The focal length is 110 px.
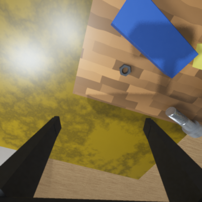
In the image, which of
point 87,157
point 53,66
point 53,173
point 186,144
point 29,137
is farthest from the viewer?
point 53,173

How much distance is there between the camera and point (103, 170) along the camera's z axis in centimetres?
32.8

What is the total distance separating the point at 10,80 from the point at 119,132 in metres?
0.236

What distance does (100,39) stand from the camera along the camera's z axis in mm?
162

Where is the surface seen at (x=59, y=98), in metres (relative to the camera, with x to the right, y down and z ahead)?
(-0.079, -0.004, 0.212)

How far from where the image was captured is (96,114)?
9.00 inches

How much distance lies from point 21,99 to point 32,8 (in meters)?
0.151

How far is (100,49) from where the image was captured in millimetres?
168

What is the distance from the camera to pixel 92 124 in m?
0.241

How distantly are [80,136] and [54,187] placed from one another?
2.567 meters

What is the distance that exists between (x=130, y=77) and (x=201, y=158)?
2.154 meters

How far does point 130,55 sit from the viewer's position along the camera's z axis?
171 millimetres

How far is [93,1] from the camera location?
14.1cm

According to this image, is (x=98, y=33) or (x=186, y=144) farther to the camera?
(x=186, y=144)

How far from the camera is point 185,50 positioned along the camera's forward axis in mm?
143

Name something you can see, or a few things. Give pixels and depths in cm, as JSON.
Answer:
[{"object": "nut", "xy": [125, 73], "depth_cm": 18.0}, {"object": "bolt", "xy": [185, 122], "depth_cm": 20.3}, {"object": "block", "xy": [154, 36], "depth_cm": 13.6}]

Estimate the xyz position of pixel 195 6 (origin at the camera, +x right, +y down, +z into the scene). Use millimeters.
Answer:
(121, -120, 142)

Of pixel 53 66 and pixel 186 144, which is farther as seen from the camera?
pixel 186 144
